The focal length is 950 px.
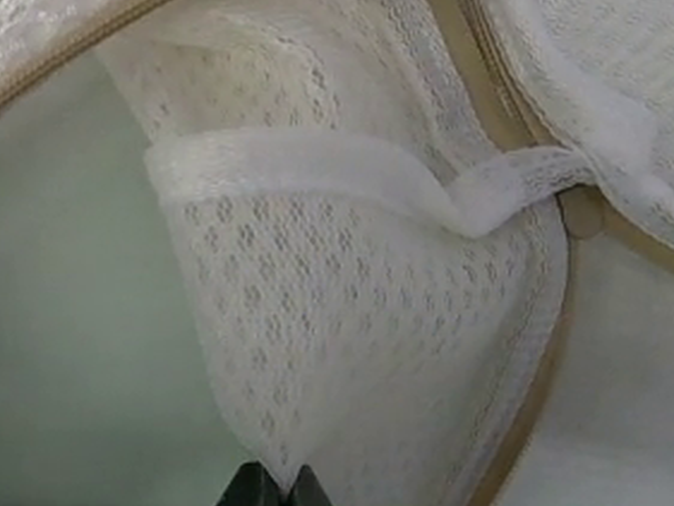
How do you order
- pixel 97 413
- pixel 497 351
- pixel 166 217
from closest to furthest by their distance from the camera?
pixel 166 217
pixel 97 413
pixel 497 351

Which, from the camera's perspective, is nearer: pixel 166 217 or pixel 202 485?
pixel 166 217

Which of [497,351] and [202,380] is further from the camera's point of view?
[497,351]

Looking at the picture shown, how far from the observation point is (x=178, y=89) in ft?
0.476

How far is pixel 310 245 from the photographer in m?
0.137

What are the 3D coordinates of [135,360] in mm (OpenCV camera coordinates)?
(-33, 18, 153)

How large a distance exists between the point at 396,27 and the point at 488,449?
0.290ft

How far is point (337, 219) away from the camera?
0.140m

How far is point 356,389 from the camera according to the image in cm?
14.5

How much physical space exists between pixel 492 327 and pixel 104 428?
0.071 metres

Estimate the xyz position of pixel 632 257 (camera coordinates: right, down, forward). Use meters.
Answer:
(0.060, 0.001, 0.197)

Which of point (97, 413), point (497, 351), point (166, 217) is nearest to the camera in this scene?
point (166, 217)

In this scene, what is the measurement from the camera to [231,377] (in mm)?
132

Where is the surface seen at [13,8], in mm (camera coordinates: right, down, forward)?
(-49, -37, 144)

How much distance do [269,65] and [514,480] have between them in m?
0.117

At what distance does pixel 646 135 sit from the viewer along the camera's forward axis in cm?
16.5

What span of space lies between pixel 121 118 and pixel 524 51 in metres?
0.069

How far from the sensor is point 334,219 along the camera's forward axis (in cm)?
14.0

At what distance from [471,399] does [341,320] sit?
0.048m

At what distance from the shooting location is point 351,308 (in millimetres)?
142

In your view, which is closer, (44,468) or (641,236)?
(44,468)

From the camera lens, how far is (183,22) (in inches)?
5.76
